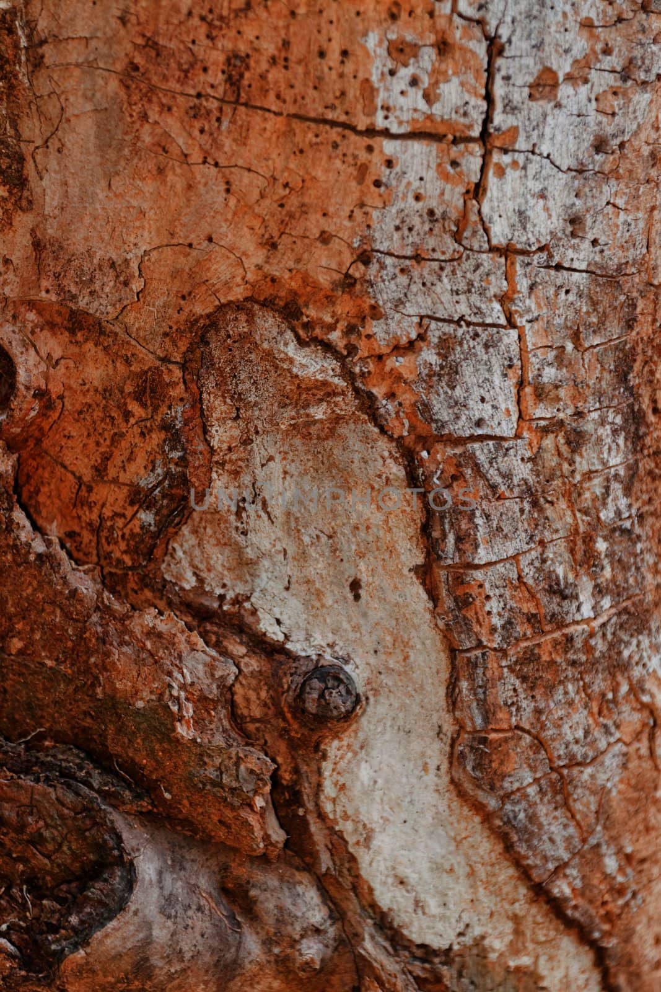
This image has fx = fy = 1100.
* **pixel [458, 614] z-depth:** 366 mm
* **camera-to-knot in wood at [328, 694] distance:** 364 mm
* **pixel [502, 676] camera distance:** 370 mm
